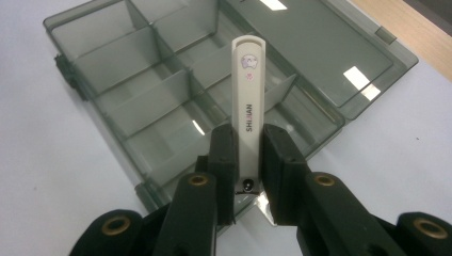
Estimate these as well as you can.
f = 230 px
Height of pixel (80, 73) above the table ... 1.4 in
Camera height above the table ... 7.0 in
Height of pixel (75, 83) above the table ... 1.0 in
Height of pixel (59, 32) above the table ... 1.3 in
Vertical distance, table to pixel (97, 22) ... 1.0 in
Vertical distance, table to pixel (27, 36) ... 0.0 in
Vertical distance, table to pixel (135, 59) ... 0.7 in
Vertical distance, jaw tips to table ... 2.8 in
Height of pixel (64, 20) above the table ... 1.5 in
